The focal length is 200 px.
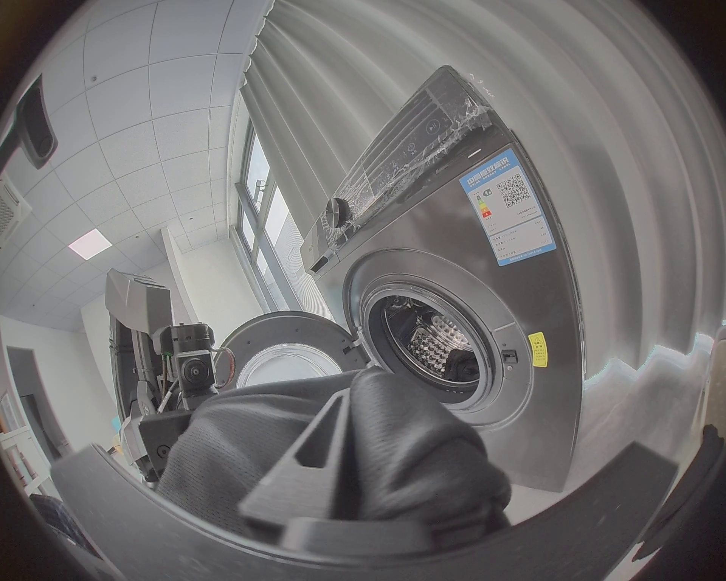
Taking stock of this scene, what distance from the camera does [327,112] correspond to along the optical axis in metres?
0.746

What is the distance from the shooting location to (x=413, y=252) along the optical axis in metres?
0.288

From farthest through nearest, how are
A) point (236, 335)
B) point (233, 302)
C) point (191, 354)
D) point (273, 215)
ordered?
point (233, 302), point (273, 215), point (236, 335), point (191, 354)

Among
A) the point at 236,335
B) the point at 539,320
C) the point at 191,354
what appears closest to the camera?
the point at 191,354

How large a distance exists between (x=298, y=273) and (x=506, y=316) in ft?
8.103

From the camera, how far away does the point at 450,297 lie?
283mm

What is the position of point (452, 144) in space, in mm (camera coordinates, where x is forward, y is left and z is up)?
(170, -96, 157)

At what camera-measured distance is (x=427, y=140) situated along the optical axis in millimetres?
185

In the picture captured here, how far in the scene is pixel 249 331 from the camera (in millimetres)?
459

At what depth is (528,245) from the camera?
6.45 inches

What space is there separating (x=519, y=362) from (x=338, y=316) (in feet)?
1.558

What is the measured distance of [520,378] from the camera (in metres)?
0.227

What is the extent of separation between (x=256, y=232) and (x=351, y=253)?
2855 mm

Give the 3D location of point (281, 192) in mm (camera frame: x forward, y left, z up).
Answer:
(1288, 593, 719)

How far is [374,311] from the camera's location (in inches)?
18.47

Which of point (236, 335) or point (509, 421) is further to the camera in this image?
point (236, 335)

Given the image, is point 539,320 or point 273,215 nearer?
point 539,320

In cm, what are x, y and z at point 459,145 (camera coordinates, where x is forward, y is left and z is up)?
(16.7, -10.4, 15.6)

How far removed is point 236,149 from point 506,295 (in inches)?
122.72

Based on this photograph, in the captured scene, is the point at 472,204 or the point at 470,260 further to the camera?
the point at 470,260

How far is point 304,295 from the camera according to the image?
8.487 ft

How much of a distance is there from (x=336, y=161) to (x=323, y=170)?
119 mm

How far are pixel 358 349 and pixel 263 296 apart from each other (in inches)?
136.09
